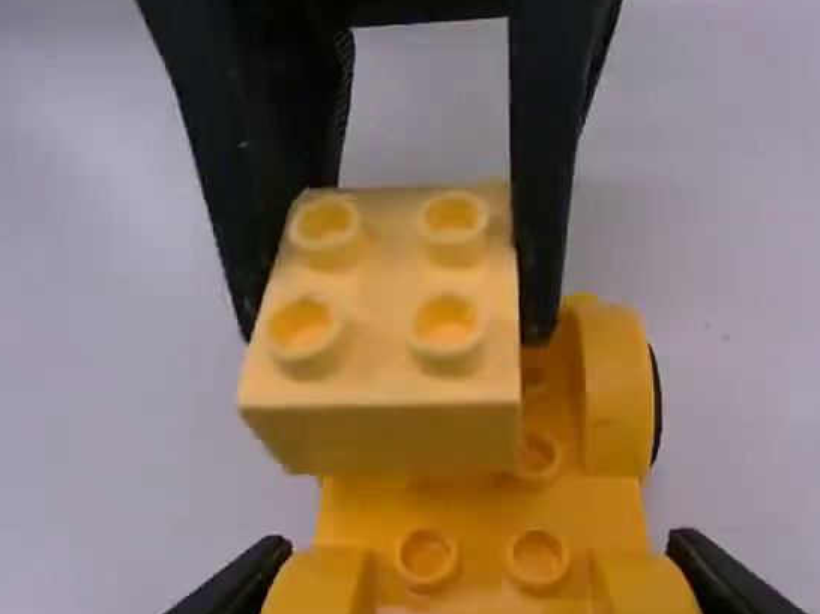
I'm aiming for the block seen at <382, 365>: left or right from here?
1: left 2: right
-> 1
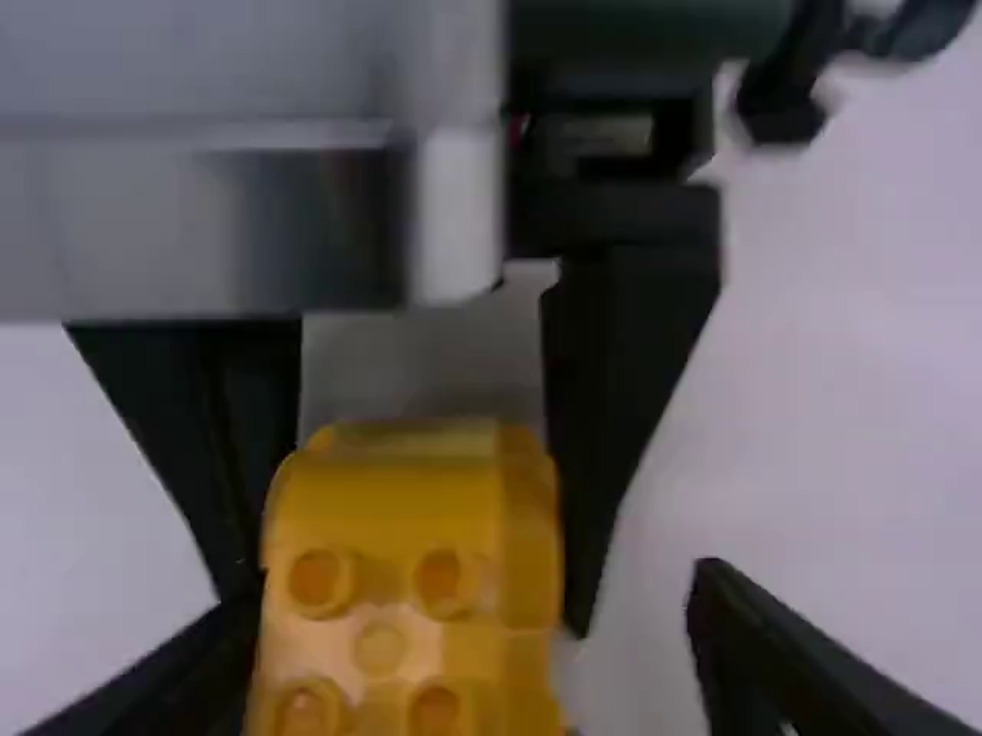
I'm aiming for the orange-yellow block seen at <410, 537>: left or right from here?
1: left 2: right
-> 1
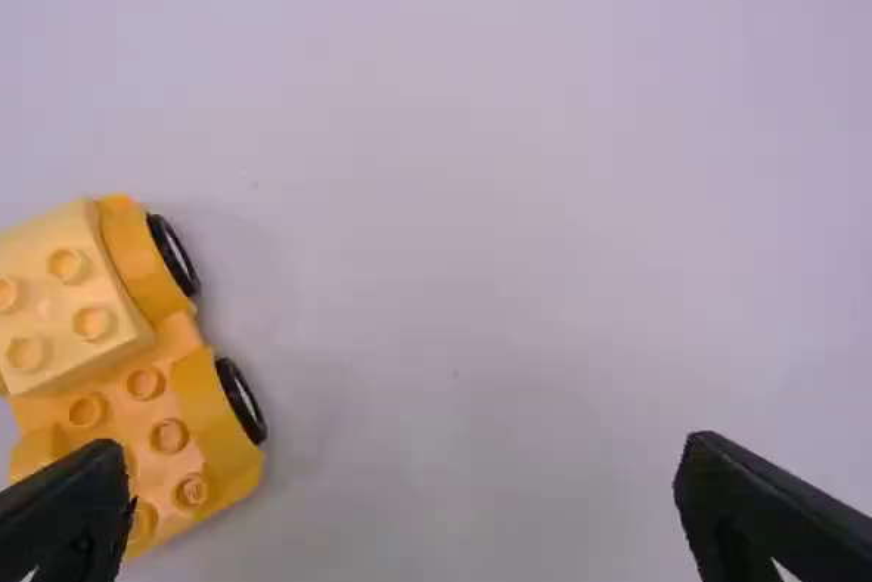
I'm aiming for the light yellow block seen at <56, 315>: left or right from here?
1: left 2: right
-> 1
